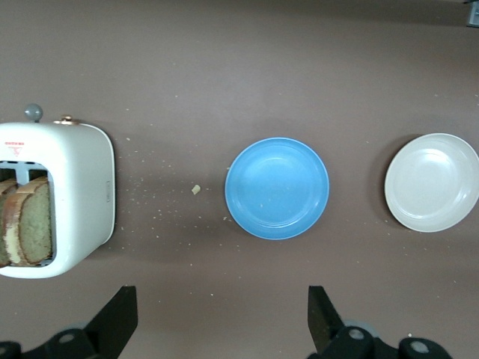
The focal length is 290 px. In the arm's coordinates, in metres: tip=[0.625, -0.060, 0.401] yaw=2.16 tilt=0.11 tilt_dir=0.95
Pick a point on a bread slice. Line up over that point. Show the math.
Bread slice: pixel (27, 228)
Going straight down, the gripper lands at: (228, 176)
Gap right in the picture ≈ -0.249 m
Gap up in the picture ≈ -0.026 m
Picture right, in the arm's axes = (cos(yaw), sin(yaw)) = (cos(2.16), sin(2.16)) = (-0.556, 0.831)
Picture up, in the arm's axes = (-sin(yaw), cos(yaw)) = (-0.831, -0.556)
Move = gap right · picture right + gap up · picture up = -0.249 · (-0.556, 0.831) + (-0.026) · (-0.831, -0.556) = (0.160, -0.192) m
Target = tip + move = (0.625, -0.060) + (0.160, -0.192) = (0.785, -0.252) m
Length of the move = √(0.160² + (-0.192)²) = 0.250 m
Lined up before moving (within 0.02 m)? 0.250 ≥ 0.02, so no
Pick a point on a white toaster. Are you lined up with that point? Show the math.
White toaster: pixel (67, 149)
Going straight down, the gripper lands at: (228, 176)
Gap right in the picture ≈ -0.218 m
Gap up in the picture ≈ 0.068 m
Picture right, in the arm's axes = (cos(yaw), sin(yaw)) = (cos(2.16), sin(2.16)) = (-0.556, 0.831)
Picture up, in the arm's axes = (-sin(yaw), cos(yaw)) = (-0.831, -0.556)
Move = gap right · picture right + gap up · picture up = -0.218 · (-0.556, 0.831) + 0.068 · (-0.831, -0.556) = (0.065, -0.219) m
Target = tip + move = (0.625, -0.060) + (0.065, -0.219) = (0.690, -0.279) m
Length of the move = √(0.065² + (-0.219)²) = 0.228 m
Lined up (within 0.02 m)? 0.228 ≥ 0.02, so no
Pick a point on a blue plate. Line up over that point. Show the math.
Blue plate: pixel (277, 187)
Going straight down, the gripper lands at: (228, 176)
Gap right in the picture ≈ 0.095 m
Gap up in the picture ≈ -0.026 m
Picture right, in the arm's axes = (cos(yaw), sin(yaw)) = (cos(2.16), sin(2.16)) = (-0.556, 0.831)
Picture up, in the arm's axes = (-sin(yaw), cos(yaw)) = (-0.831, -0.556)
Move = gap right · picture right + gap up · picture up = 0.095 · (-0.556, 0.831) + (-0.026) · (-0.831, -0.556) = (-0.031, 0.093) m
Target = tip + move = (0.625, -0.060) + (-0.031, 0.093) = (0.594, 0.033) m
Length of the move = √((-0.031)² + 0.093²) = 0.098 m
Lined up before moving (within 0.02 m)? 0.098 ≥ 0.02, so no
